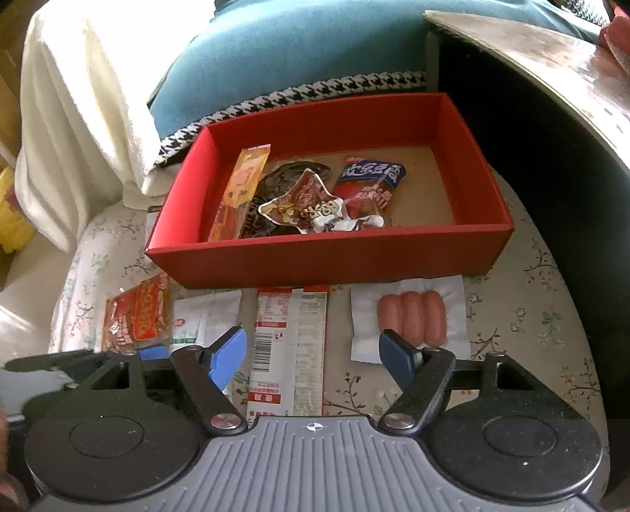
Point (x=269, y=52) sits 26.7 centimetres from the camera.
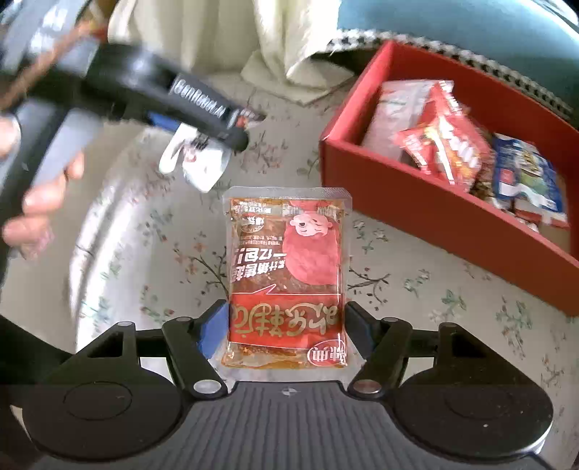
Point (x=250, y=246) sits 13.0 centimetres from the camera.
